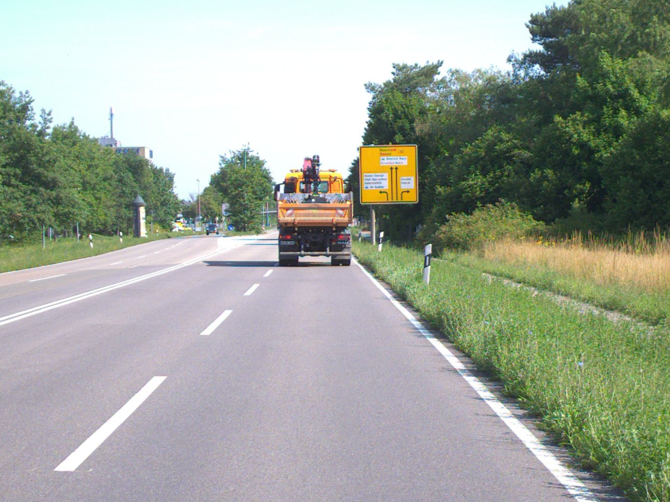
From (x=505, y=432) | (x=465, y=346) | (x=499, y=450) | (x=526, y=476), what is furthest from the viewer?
(x=465, y=346)

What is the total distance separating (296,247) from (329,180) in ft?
8.37

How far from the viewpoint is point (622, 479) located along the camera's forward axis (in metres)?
9.46

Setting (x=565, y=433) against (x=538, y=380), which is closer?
(x=565, y=433)

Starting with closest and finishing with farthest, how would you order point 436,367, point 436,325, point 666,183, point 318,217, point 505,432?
point 505,432 < point 436,367 < point 436,325 < point 318,217 < point 666,183

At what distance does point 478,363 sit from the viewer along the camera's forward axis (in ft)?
56.7

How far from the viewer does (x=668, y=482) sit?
8334 millimetres

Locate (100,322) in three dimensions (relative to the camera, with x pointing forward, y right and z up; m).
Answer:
(23.58, -3.38, -1.03)

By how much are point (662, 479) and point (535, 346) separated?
6815mm

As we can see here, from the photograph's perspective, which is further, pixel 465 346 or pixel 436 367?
pixel 465 346

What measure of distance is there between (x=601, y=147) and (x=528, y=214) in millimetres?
4407

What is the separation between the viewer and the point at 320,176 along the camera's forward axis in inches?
2339

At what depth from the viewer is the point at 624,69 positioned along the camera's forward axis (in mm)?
73866

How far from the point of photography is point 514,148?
7932 cm

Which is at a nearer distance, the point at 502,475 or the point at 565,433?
the point at 502,475

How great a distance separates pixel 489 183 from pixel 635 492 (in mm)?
70599

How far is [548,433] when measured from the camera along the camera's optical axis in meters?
11.8

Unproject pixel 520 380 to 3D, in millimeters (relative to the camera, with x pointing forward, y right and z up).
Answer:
(14638, 1661, -1149)

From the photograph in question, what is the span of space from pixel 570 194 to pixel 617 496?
66.4m

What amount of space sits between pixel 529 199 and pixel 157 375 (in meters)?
59.1

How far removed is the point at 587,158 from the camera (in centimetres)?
7399

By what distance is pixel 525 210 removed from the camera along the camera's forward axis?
73189 mm

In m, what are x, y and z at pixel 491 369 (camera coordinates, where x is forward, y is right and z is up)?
(16.41, 1.57, -1.19)
